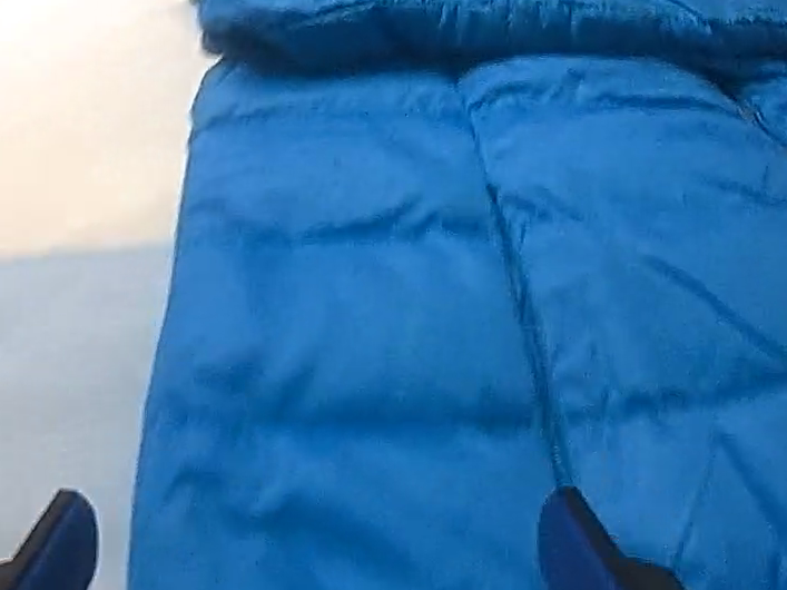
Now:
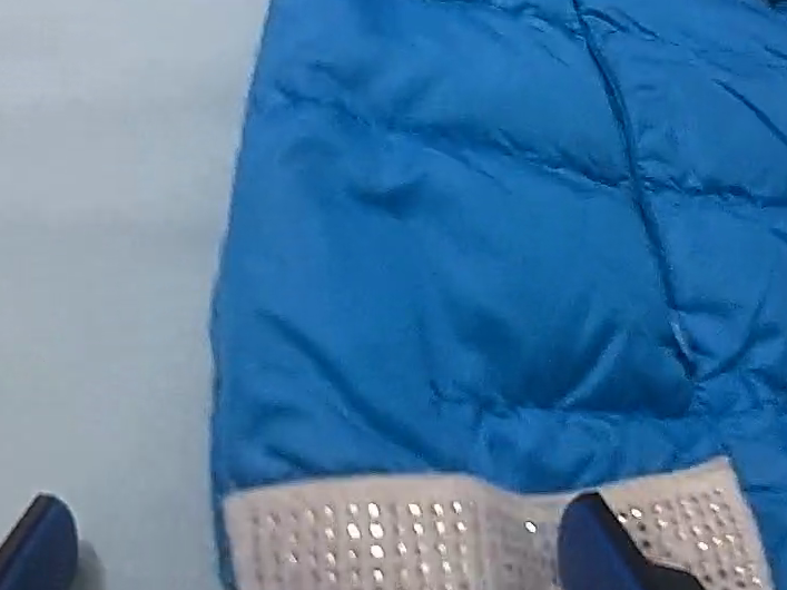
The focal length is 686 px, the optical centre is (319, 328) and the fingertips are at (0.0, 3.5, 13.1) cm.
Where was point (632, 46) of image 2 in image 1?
[551, 236]
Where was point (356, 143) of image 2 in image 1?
[239, 460]
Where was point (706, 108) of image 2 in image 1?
[633, 297]
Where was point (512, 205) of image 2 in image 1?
[392, 501]
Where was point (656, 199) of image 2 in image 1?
[570, 437]
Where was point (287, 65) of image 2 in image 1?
[177, 371]
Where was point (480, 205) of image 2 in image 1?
[357, 510]
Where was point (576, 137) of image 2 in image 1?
[477, 384]
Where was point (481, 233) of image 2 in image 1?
[359, 538]
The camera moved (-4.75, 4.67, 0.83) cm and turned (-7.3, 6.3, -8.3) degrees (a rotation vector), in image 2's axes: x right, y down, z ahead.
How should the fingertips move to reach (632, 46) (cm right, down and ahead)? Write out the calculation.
Match in image 1: (551, 236)
Lens distortion: too large to triangulate
Depth by eye: about 19.0 cm
Right of the camera: about 10.0 cm
Down from the camera: about -9.1 cm
Offset = (right, down, depth) - fingertips = (10.0, -9.1, 19.0) - (0.0, 3.5, 13.1) = (10.0, -12.6, 5.9) cm
Between the fingers? no
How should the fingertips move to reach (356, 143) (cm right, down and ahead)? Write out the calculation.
Match in image 1: (239, 460)
Lens distortion: small
Corrected for the turn = (239, 460) rotated by (7.3, -6.3, 8.3) degrees = (151, 355)
Parallax in y = 355 - 143 = 212 px
Pixels from centre = 355 - 328 = 27 px
Depth = (focal length * move down - pixels from centre * move ahead) / parallax = (686 * 4.67 - 27 * 0.83) / 212 = (3203.62 - 22.41) / 212 = 3181.21 / 212 = 15.0 cm
Right of the camera: about 0.8 cm
Down from the camera: about -4.2 cm
Offset = (right, down, depth) - fingertips = (0.8, -4.2, 15.0) - (0.0, 3.5, 13.1) = (0.8, -7.7, 1.9) cm
Between the fingers? no
